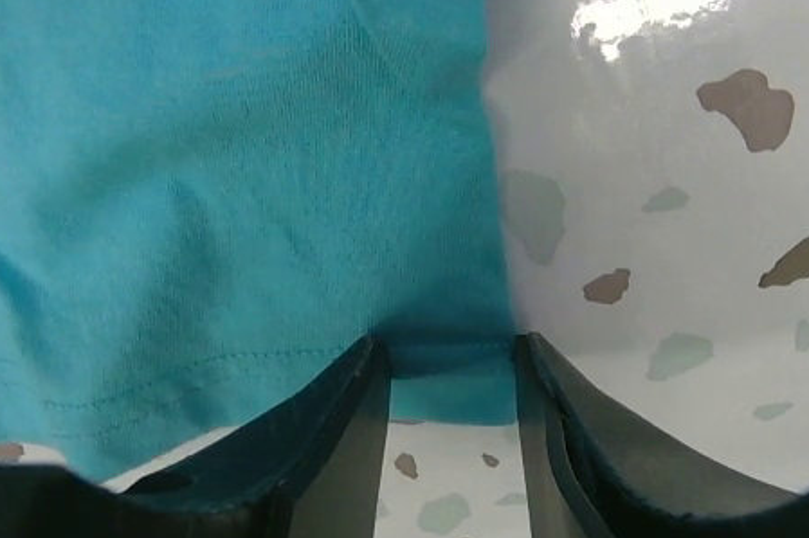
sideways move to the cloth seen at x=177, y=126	left: 4.7 cm
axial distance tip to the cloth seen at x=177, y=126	1.6 cm
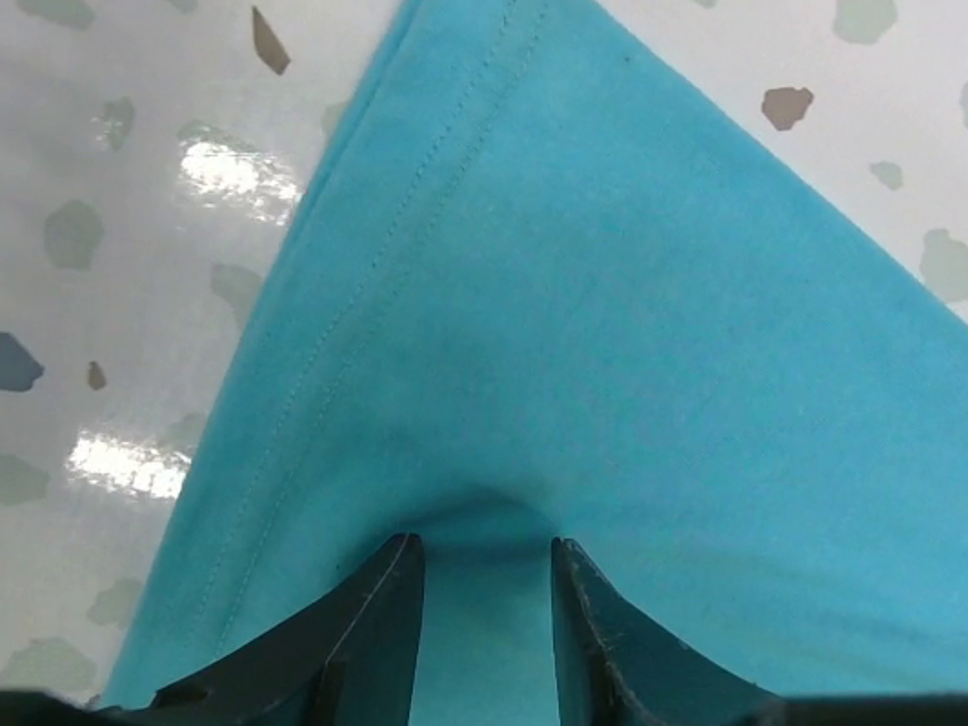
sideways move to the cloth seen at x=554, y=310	right: 1.5 cm
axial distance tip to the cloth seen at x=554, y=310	3.4 cm
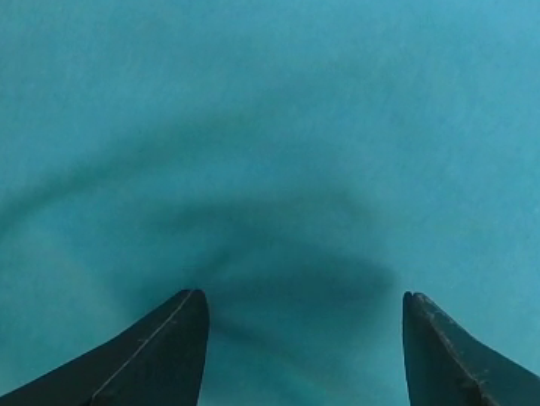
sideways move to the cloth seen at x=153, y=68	left: 3.5 cm
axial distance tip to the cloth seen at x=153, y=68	3.6 cm
